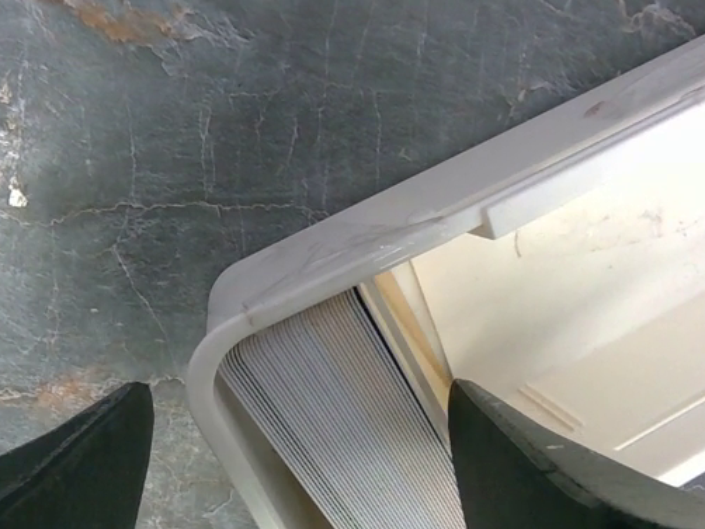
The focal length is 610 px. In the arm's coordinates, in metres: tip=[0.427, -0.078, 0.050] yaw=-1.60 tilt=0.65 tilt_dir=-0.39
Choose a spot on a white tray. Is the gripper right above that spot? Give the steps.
White tray: at (636, 257)
Spot straight below the gripper: (297, 397)
Offset right in the image ≈ 0.126 m
Offset up in the image ≈ 0.024 m
Image right, in the arm's axes = (cos(yaw), sin(yaw)) = (cos(-1.60), sin(-1.60)) = (-0.029, -1.000)
Image up, in the arm's axes = (-sin(yaw), cos(yaw)) = (1.000, -0.029)
Move = offset right × image right + offset up × image up = 0.126 × (-0.029, -1.000) + 0.024 × (1.000, -0.029) = (0.020, -0.127) m
Goal = tip + move = (0.427, -0.078) + (0.020, -0.127) = (0.447, -0.205) m
Distance to move = √(0.020² + (-0.127)²) = 0.129 m
Lined up (within 0.02 m)? 0.129 ≥ 0.02, so no
